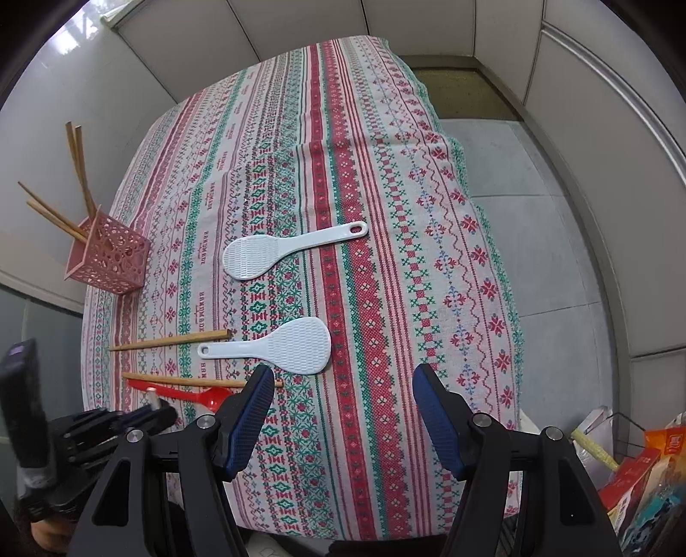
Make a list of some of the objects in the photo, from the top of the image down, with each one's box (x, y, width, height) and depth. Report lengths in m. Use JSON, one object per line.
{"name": "patterned tablecloth", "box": [82, 36, 439, 504], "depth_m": 0.272}
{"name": "white rice paddle", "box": [222, 221, 146, 59], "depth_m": 0.235}
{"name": "white rice paddle", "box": [198, 317, 133, 58], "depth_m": 0.207}
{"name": "wooden chopstick", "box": [109, 330, 123, 21], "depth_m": 0.226}
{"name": "wooden chopstick", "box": [121, 372, 162, 16], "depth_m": 0.218}
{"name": "red plastic spoon", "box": [127, 379, 106, 33], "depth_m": 0.209}

